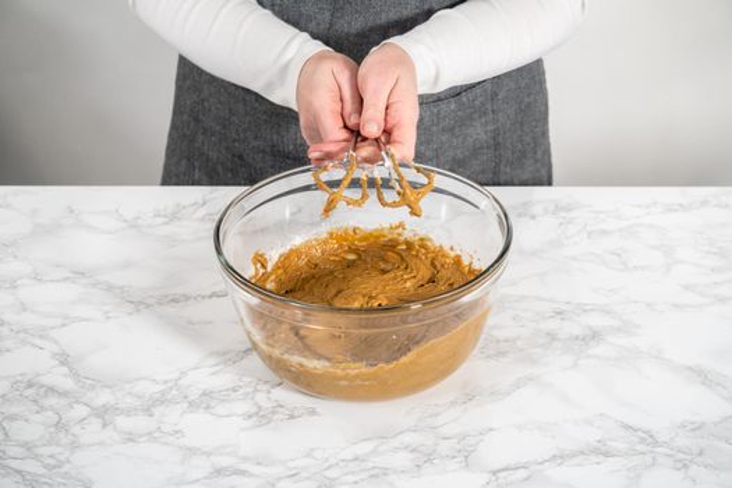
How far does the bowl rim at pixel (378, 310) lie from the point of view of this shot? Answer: 1.12 m
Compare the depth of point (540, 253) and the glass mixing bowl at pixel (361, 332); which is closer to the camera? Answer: The glass mixing bowl at pixel (361, 332)
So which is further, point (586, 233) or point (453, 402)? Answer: Point (586, 233)
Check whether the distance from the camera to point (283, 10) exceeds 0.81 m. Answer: Yes
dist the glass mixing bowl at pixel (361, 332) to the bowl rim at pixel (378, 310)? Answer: 0.03 m
